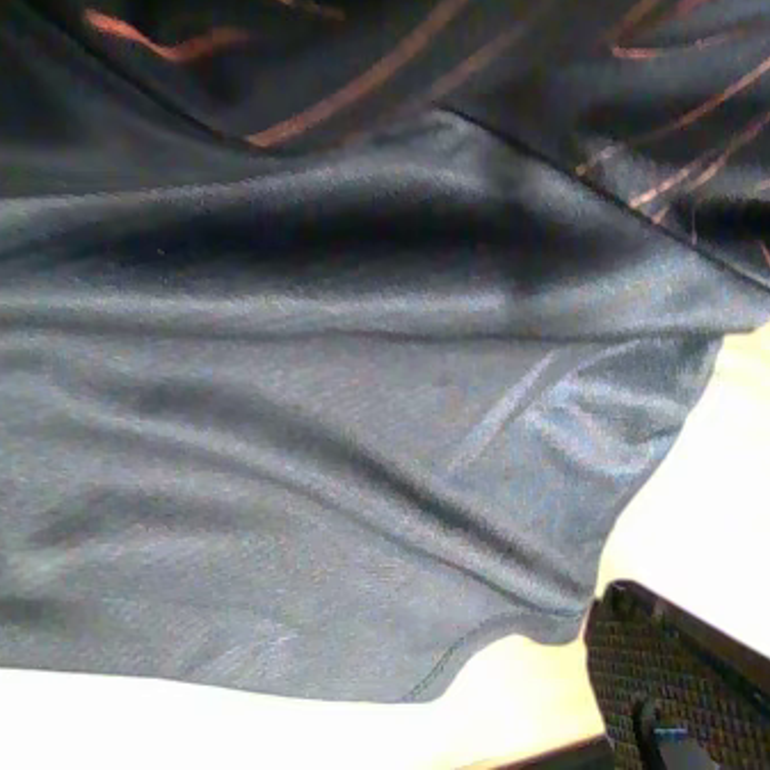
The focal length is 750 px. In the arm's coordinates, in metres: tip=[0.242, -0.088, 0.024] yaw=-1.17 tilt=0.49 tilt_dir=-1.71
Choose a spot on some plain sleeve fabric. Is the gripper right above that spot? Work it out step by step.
Plain sleeve fabric: at (238, 426)
Spot straight below the gripper: (190, 426)
Error right in the picture: about 0.008 m
Error up in the picture: about -0.004 m
Picture right, in the arm's axes = (cos(yaw), sin(yaw)) = (cos(-1.17), sin(-1.17)) = (0.390, -0.921)
Picture up, in the arm's axes = (-sin(yaw), cos(yaw)) = (0.921, 0.390)
Move = error right * picture right + error up * picture up = 0.008 * (0.390, -0.921) + (-0.004) * (0.921, 0.390) = (-0.001, -0.009) m
Target = tip + move = (0.242, -0.088) + (-0.001, -0.009) = (0.241, -0.097) m
Length of the move = sqrt((-0.001)^2 + (-0.009)^2) = 0.009 m
Lined up (within 0.02 m)? 0.009 < 0.02, so yes
